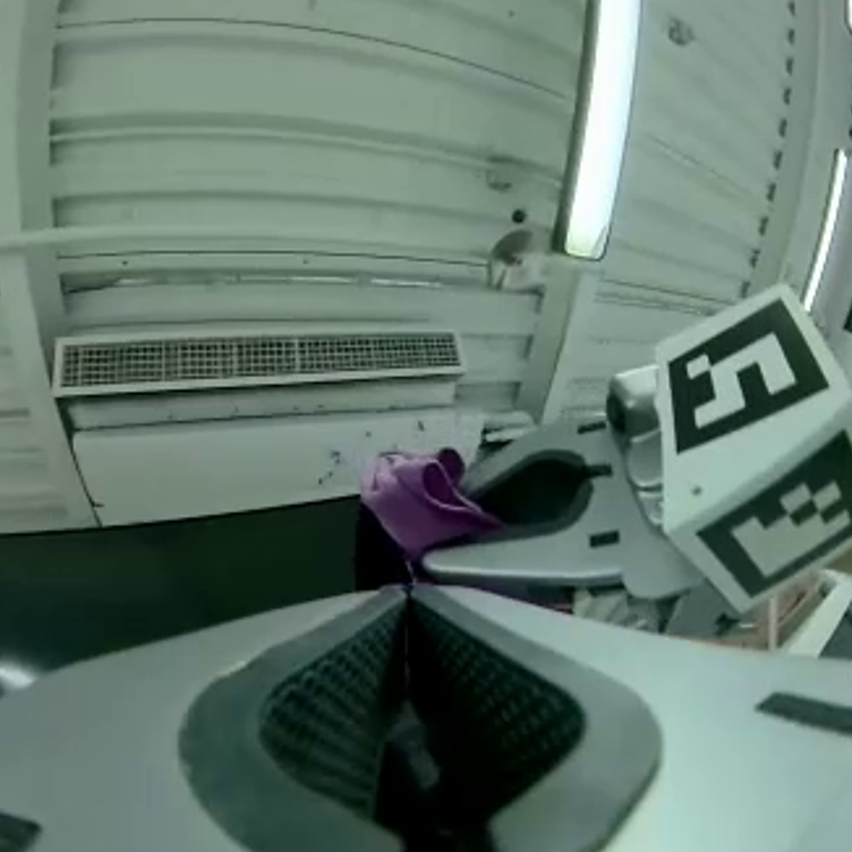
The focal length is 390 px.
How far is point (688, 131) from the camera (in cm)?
144.5
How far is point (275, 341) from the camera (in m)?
1.093
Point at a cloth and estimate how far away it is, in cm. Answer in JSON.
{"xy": [411, 495], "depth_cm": 18.9}
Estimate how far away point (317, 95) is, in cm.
100.2
